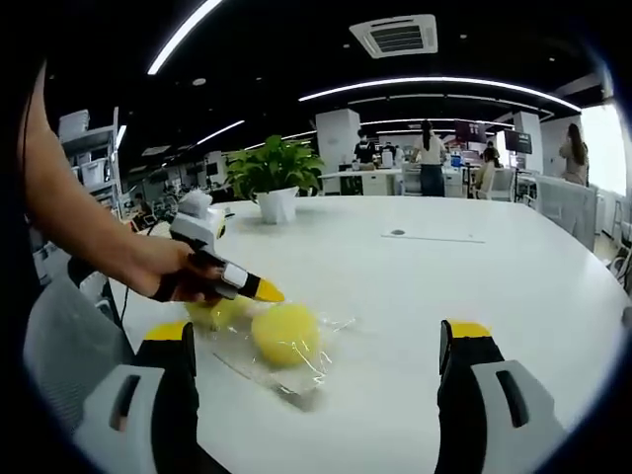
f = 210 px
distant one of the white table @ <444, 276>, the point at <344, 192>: The point at <344, 192>
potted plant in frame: Yes
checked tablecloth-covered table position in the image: Not in this picture
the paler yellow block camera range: 10.0 in
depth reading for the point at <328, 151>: 210.6 in
